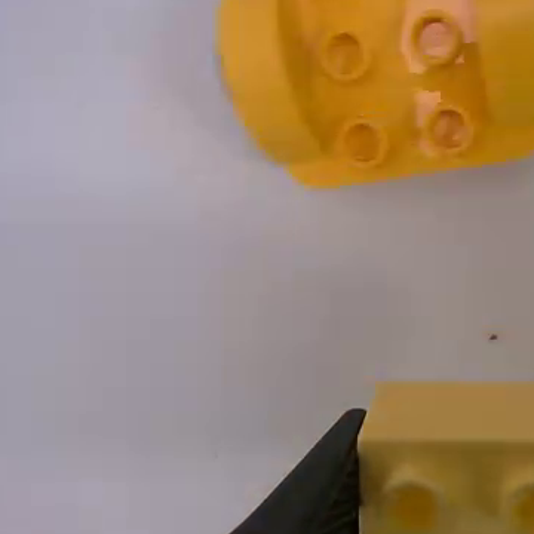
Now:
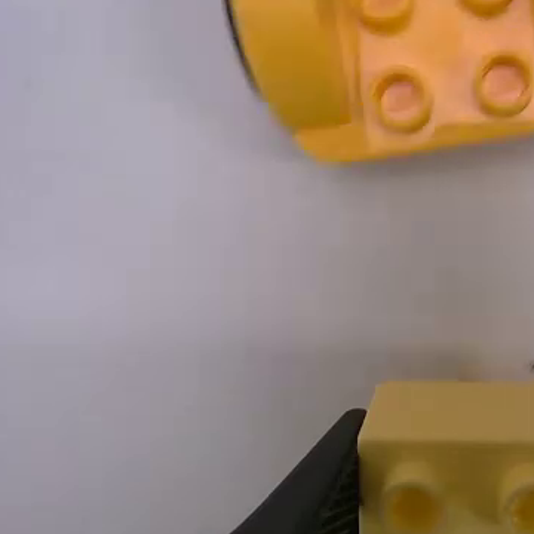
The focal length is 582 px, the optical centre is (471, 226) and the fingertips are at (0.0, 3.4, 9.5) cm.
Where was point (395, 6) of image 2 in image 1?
[358, 62]
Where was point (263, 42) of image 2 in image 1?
[246, 101]
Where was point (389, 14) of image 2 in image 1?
[353, 68]
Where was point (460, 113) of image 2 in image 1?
[416, 151]
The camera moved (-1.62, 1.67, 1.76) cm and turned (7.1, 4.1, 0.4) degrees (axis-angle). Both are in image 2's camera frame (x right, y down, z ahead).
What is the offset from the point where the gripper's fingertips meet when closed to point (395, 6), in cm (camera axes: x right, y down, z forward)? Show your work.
Match in image 1: (358, 62)
Lens distortion: small
With the camera's turn undone = (358, 62) rotated by (-7.1, -4.1, -0.4) degrees = (317, 137)
Parallax in y = 137 - 6 = 131 px
Pixels from centre = 137 - 226 = -89 px
Depth = (focal length × move down - pixels from centre × move ahead) / parallax = (582 × 1.67 - (-89) × 1.76) / 131 = (971.94 - (-156.64)) / 131 = 1128.58 / 131 = 8.6 cm
Right of the camera = (x - centre x) × depth / focal length = (395 - 471) × 8.6 / 582 = -1.1 cm
Down from the camera = (y - centre y) × depth / focal length = (6 - 226) × 8.6 / 582 = -3.3 cm
From the fingertips = (right, down, depth) - fingertips = (-1.1, -3.3, 8.6) - (0.0, 3.4, 9.5) = (-1.1, -6.7, -0.9) cm
Would the fingertips close on that exact spot? no
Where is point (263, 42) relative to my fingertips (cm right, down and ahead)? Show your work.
Match in image 1: (246, 101)
Lens distortion: small
With the camera's turn undone = (246, 101) rotated by (-7.1, -4.1, -0.4) degrees = (201, 174)
Parallax in y = 174 - 42 = 132 px
Pixels from centre = 174 - 226 = -52 px
Depth = (focal length × move down - pixels from centre × move ahead) / parallax = (582 × 1.67 - (-52) × 1.76) / 132 = (971.94 - (-91.52)) / 132 = 1063.46 / 132 = 8.1 cm
Right of the camera = (x - centre x) × depth / focal length = (263 - 471) × 8.1 / 582 = -2.9 cm
Down from the camera = (y - centre y) × depth / focal length = (42 - 226) × 8.1 / 582 = -2.6 cm
From the fingertips = (right, down, depth) - fingertips = (-2.9, -2.6, 8.1) - (0.0, 3.4, 9.5) = (-2.9, -6.0, -1.4) cm
Would the fingertips close on that exact spot? no
